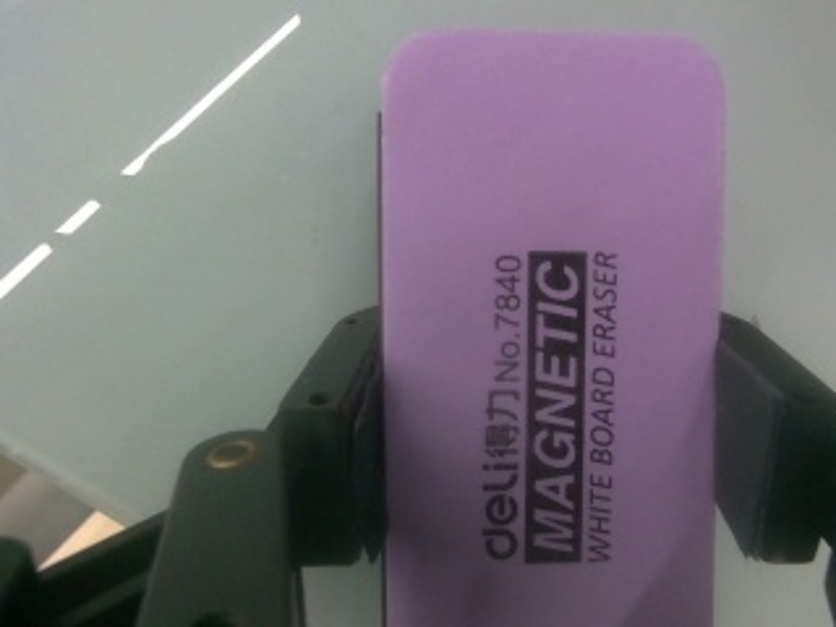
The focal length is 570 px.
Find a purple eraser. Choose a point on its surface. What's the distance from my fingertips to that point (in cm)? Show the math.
Where the fingertips would meet: at (531, 351), depth ≈ 11.4 cm
Purple eraser: at (549, 150), depth ≈ 8.5 cm
Forward = object depth - fingertip depth = 8.5 - 11.4 = -2.9 cm
Right of the fingertips ≈ 0.0 cm
Down from the fingertips ≈ -3.2 cm
Distance = √(forward² + right² + down²) = √((-2.9)² + 0.0² + (-3.2)²) = 4.3 cm
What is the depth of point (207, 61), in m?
0.11
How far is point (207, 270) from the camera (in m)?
0.11
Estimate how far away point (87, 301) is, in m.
0.10
